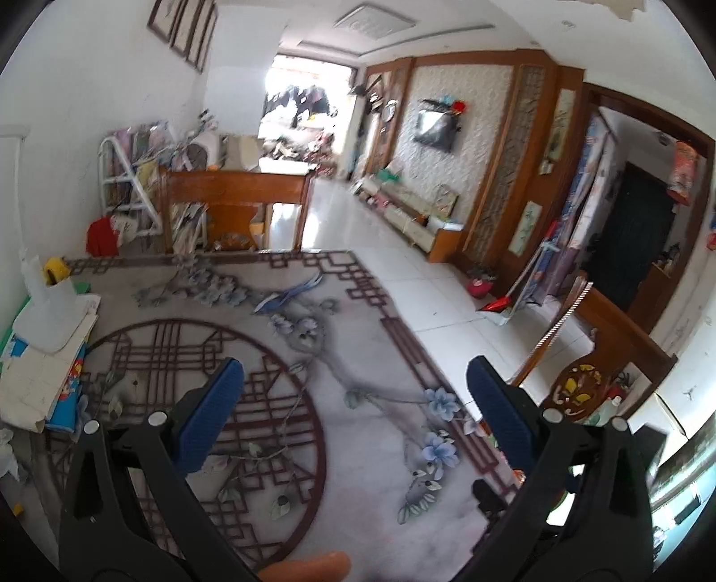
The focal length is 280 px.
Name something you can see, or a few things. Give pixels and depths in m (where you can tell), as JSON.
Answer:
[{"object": "patterned table", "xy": [358, 448], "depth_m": 0.311}, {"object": "white stand", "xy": [49, 340]}]

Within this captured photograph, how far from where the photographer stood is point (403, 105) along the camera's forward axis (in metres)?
3.428

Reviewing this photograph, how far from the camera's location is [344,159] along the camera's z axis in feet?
15.597

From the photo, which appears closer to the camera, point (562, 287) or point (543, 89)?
point (543, 89)

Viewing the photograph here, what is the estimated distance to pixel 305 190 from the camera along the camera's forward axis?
675mm

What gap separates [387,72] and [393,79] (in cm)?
32.2

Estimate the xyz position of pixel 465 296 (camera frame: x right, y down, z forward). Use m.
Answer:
(0.951, 0.136, 2.262)

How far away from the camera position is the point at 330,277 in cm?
64.0

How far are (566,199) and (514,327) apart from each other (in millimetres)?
1194

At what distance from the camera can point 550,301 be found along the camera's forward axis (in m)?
2.593

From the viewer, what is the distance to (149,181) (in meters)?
0.890

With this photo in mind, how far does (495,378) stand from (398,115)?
425.8cm

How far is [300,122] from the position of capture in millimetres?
4682

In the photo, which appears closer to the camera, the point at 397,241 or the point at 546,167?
the point at 546,167

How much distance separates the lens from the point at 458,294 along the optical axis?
2267 millimetres

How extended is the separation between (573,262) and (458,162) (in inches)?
72.58

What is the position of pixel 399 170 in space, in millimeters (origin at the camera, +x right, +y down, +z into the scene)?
(622, -1571, 3674)

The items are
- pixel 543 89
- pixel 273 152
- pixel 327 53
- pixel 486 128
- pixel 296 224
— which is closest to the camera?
pixel 296 224
